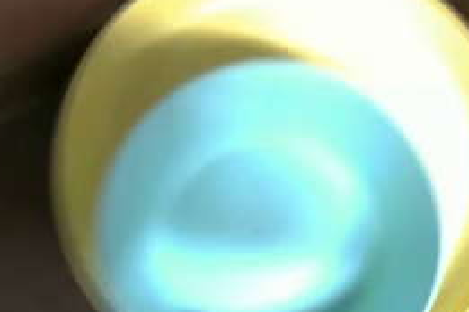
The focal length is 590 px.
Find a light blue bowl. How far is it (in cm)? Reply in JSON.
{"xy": [270, 269], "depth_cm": 24.4}
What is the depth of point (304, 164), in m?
0.250
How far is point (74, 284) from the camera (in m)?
0.238
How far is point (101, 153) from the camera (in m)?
0.239
